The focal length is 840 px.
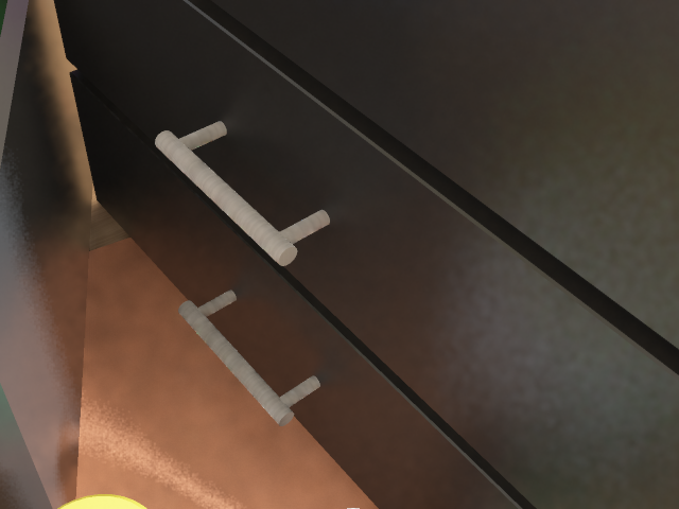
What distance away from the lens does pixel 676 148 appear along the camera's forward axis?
0.765ft

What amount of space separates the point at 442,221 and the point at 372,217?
47 millimetres

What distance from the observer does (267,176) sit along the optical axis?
43.3cm

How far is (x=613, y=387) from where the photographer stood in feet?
0.977

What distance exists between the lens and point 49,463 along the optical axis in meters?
0.451

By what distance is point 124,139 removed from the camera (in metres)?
0.575

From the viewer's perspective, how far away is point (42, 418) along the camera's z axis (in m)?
0.445

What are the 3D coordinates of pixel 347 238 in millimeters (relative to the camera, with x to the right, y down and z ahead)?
(4, -8, 397)

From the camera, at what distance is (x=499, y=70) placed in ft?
0.892

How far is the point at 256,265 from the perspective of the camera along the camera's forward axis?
0.496 metres

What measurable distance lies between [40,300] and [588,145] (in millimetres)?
324

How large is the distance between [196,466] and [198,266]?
0.434 ft

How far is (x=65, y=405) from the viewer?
0.510 m

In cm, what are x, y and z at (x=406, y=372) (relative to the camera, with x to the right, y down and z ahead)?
(3.3, 5.8, 41.1)

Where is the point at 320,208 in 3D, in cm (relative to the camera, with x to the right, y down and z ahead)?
(-0.9, -2.2, 40.4)
